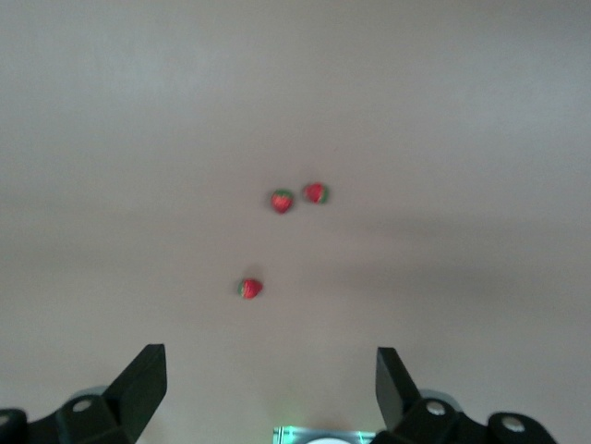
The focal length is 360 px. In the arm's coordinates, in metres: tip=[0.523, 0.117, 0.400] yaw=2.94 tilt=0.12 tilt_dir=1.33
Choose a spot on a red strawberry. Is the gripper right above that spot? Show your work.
Red strawberry: at (282, 199)
Going straight down, the gripper lands at: (289, 204)
Offset right in the picture ≈ -0.010 m
Offset up in the picture ≈ 0.008 m
Picture right, in the arm's axes = (cos(yaw), sin(yaw)) = (cos(2.94), sin(2.94)) = (-0.980, 0.200)
Picture up, in the arm's axes = (-sin(yaw), cos(yaw)) = (-0.200, -0.980)
Move = offset right * picture right + offset up * picture up = -0.010 * (-0.980, 0.200) + 0.008 * (-0.200, -0.980) = (0.008, -0.010) m
New position = tip + move = (0.523, 0.117) + (0.008, -0.010) = (0.531, 0.107) m
Length of the move = sqrt(0.008^2 + (-0.010)^2) = 0.013 m
Lined up (within 0.02 m)? 0.013 < 0.02, so yes
